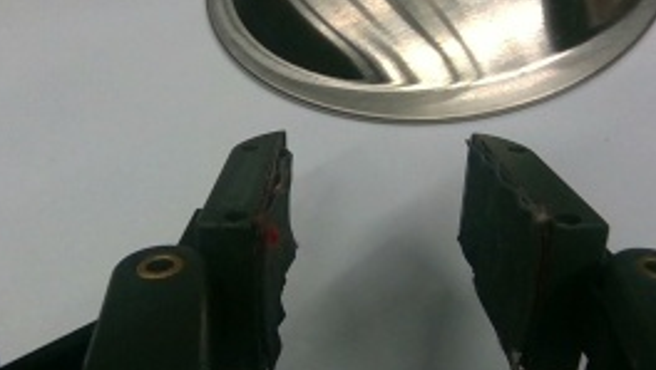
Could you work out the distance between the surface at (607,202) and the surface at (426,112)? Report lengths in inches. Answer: Approximately 2 inches.
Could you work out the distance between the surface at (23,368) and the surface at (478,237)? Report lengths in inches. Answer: Approximately 3 inches.
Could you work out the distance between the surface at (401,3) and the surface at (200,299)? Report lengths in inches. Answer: Approximately 5 inches.
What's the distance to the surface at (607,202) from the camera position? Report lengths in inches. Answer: Approximately 5 inches.
